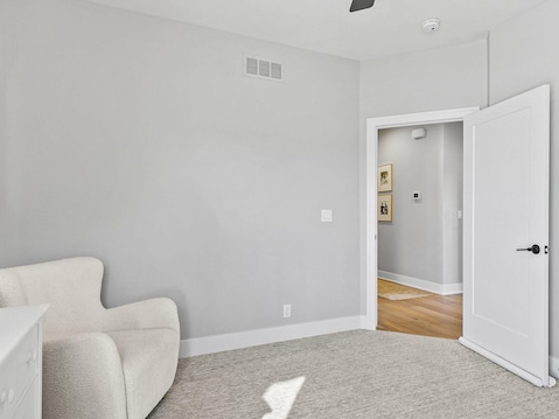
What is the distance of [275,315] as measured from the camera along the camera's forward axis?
329 cm

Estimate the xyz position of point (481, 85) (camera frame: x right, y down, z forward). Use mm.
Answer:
(1683, -1030, 3218)

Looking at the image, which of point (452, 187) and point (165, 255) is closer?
point (165, 255)

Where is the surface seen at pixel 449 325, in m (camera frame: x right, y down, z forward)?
(1.70, 1.16, 3.80)

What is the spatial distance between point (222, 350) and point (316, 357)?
0.76 meters

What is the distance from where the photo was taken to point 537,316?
2537 mm

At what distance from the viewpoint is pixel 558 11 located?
2.62 meters

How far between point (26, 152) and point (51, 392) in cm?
156

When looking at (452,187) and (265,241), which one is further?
(452,187)

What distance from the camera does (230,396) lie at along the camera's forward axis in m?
2.29

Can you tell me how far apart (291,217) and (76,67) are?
6.50 ft

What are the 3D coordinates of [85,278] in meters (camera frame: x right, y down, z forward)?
(-1.19, 0.43, 2.31)

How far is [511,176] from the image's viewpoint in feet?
9.14

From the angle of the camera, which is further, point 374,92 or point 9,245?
point 374,92

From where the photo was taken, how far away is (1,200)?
240cm

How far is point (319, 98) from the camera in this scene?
11.5 feet

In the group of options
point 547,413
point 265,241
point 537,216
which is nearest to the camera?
point 547,413

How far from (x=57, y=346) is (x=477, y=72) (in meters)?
3.55

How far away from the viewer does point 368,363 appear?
2.80 meters

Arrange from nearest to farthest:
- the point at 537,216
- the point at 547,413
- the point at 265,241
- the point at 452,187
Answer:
1. the point at 547,413
2. the point at 537,216
3. the point at 265,241
4. the point at 452,187

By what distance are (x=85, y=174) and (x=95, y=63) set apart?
0.78 m

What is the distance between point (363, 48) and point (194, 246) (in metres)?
2.29

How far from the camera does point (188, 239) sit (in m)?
2.95
